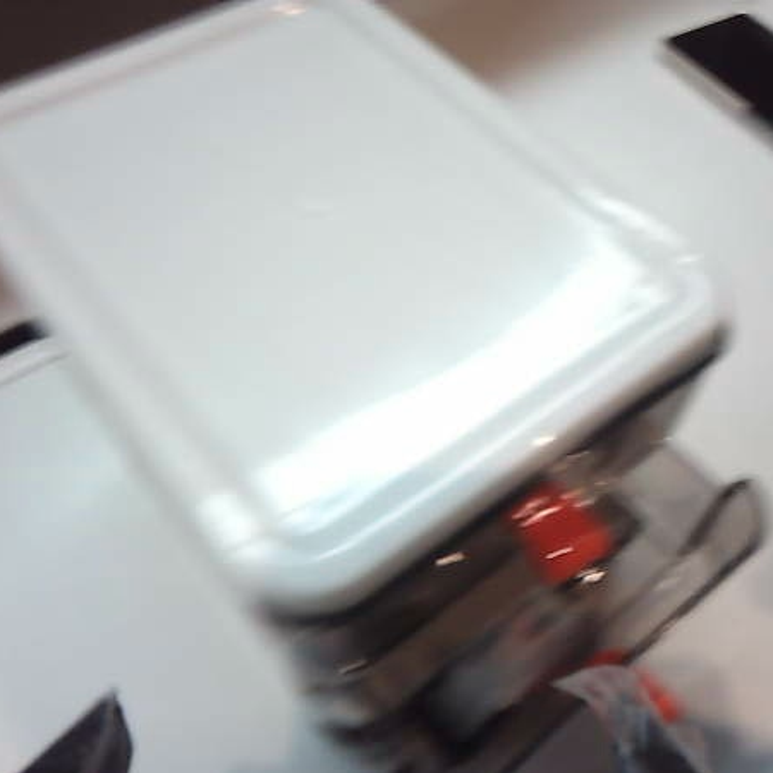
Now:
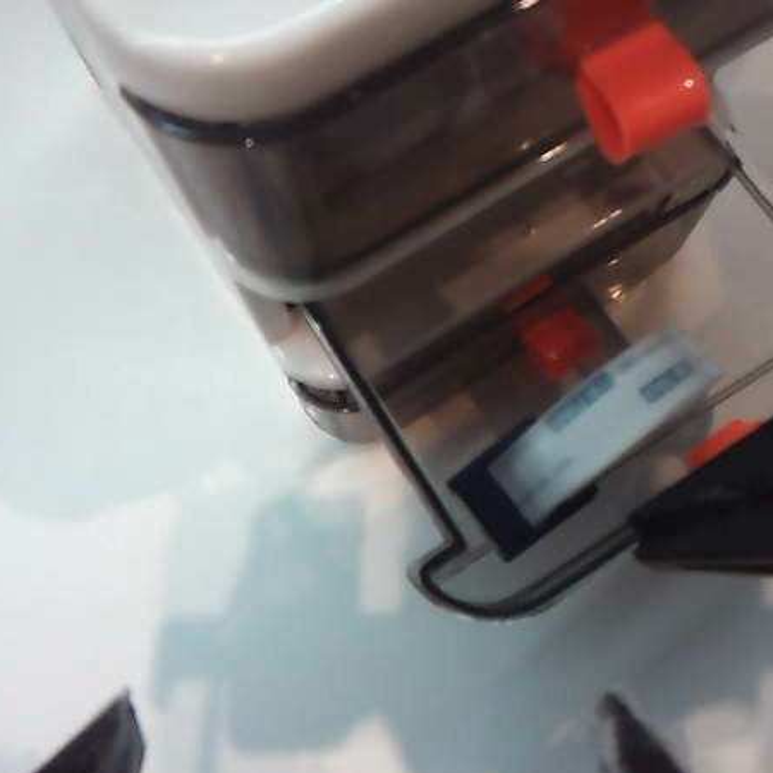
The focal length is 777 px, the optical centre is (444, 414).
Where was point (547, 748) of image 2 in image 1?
out of view
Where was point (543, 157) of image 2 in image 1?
[497, 568]
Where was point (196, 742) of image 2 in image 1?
out of view
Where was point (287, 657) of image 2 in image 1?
out of view
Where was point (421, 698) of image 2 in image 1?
out of view
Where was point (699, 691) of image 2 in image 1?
out of view
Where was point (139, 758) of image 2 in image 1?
on the gripper
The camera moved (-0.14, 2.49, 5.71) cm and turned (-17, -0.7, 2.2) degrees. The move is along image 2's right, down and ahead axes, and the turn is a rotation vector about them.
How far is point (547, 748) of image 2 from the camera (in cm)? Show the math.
Same point in image 1: out of view, so can't triangulate
Estimated depth ≈ 21.0 cm
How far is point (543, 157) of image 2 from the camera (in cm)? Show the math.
Same point in image 1: (497, 568)
Lens distortion: small
With the camera's turn undone = (497, 568) rotated by (17, 0.7, -2.2) degrees = (507, 333)
Shift in y = 333 − 157 = 176 px
Pixels from centre = 333 − 414 = -81 px
Depth = (focal length × move down − pixels from centre × move ahead) ÷ shift = (777 × 2.49 − (-81) × 5.71) ÷ 176 = (1934.73 − (-462.51)) ÷ 176 = 2397.24 ÷ 176 = 13.6 cm
